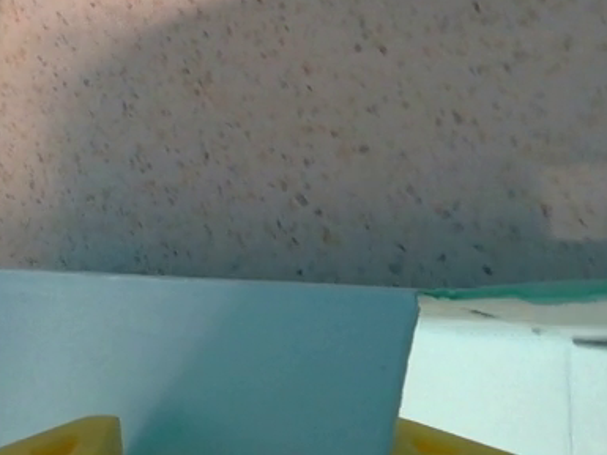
Quick one: depth of pixel [502, 418]? Give it in inches. Tell me briefly.
=> The distance from the camera to pixel [502, 418] is 7.2 in.
which one closer to camera, pixel [212, 232] or pixel [555, 177]? Tell me briefly.
=> Depth-wise, of pixel [212, 232] and pixel [555, 177], the nearer is pixel [555, 177].
How much farther from the viewer is pixel [24, 41] than pixel [423, 155]? Give it in inches. Tell me briefly.
=> The extra depth of pixel [24, 41] over pixel [423, 155] is 3.8 in.
